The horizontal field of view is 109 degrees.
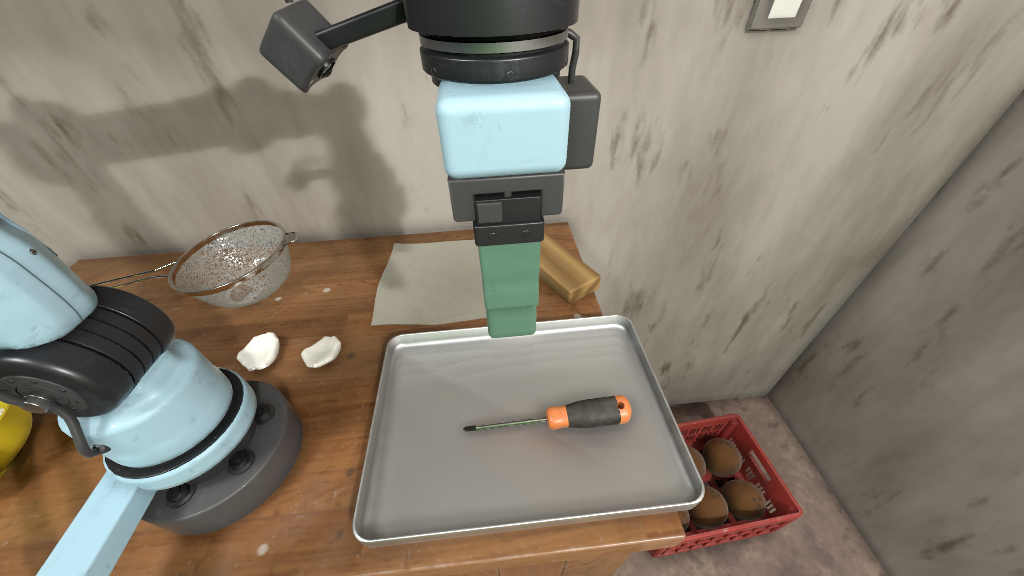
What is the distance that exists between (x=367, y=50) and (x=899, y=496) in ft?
5.23

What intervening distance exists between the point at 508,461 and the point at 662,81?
2.090 ft

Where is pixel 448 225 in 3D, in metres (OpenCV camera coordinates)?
(-0.133, -0.131, 0.771)

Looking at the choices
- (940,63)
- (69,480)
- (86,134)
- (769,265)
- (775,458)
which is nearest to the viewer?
(69,480)

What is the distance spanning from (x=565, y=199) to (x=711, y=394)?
3.518 ft

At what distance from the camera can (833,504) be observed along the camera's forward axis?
115.0 centimetres

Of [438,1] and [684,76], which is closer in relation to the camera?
[438,1]

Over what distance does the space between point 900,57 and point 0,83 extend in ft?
4.65

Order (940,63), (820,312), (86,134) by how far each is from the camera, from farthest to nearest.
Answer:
(820,312) → (940,63) → (86,134)

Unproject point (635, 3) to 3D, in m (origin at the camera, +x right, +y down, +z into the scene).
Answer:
(0.183, -0.421, 0.543)

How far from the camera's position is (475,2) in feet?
0.40

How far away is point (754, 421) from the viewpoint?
1353mm

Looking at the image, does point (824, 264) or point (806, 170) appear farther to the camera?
point (824, 264)

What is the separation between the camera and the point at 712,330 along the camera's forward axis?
111.1cm

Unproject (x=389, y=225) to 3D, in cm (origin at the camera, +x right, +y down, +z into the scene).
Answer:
(-25.3, -12.9, 75.8)

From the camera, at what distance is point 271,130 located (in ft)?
2.01

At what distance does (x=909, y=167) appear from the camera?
2.569 feet

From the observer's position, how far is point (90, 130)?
588 millimetres

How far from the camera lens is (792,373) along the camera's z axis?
129.3 cm

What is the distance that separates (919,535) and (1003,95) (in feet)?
3.37

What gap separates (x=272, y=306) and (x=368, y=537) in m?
0.43

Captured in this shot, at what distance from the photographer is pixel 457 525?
1.244ft
